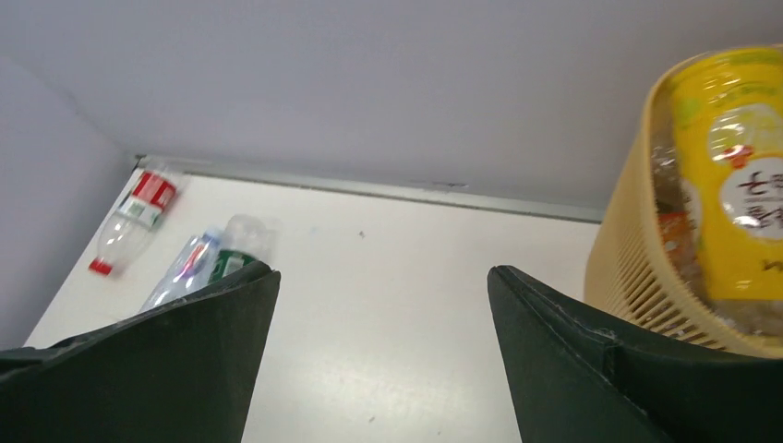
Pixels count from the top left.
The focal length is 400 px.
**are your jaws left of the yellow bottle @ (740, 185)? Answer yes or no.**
yes

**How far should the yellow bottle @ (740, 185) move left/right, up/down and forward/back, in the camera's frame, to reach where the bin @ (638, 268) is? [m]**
left by 0.039 metres, then down by 0.060 metres, then forward by 0.045 metres

